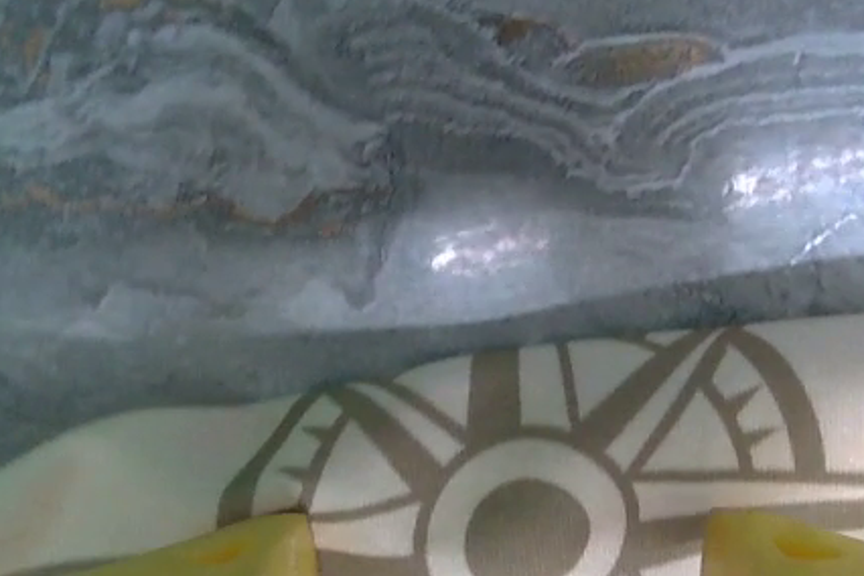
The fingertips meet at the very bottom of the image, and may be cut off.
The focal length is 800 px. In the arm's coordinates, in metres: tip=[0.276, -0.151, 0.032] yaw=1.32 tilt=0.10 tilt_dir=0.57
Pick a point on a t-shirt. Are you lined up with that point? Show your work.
T-shirt: pixel (528, 469)
Where the gripper would land: (505, 549)
Offset right in the picture ≈ 0.003 m
Offset up in the picture ≈ 0.008 m
Picture right, in the arm's axes = (cos(yaw), sin(yaw)) = (cos(1.32), sin(1.32)) = (0.248, 0.969)
Picture up, in the arm's axes = (-sin(yaw), cos(yaw)) = (-0.969, 0.248)
Move = offset right × picture right + offset up × picture up = 0.003 × (0.248, 0.969) + 0.008 × (-0.969, 0.248) = (-0.007, 0.005) m
New position = tip + move = (0.276, -0.151) + (-0.007, 0.005) = (0.269, -0.146) m
Length of the move = √((-0.007)² + 0.005²) = 0.009 m
Lined up (within 0.02 m)? 0.009 < 0.02, so yes
